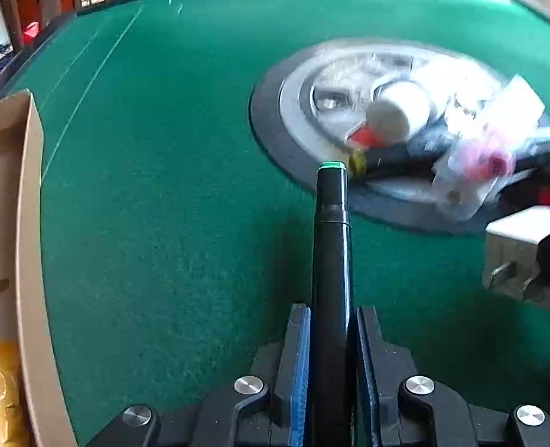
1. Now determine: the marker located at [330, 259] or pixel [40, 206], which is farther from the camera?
It would be pixel [40, 206].
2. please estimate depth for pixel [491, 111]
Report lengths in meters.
It's about 0.166 m away.
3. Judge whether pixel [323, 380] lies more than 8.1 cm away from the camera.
Yes
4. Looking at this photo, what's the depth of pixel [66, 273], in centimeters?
Somewhere near 15.9 cm.
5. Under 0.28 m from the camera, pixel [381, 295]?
Yes
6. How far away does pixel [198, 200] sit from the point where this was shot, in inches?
About 7.2 in.
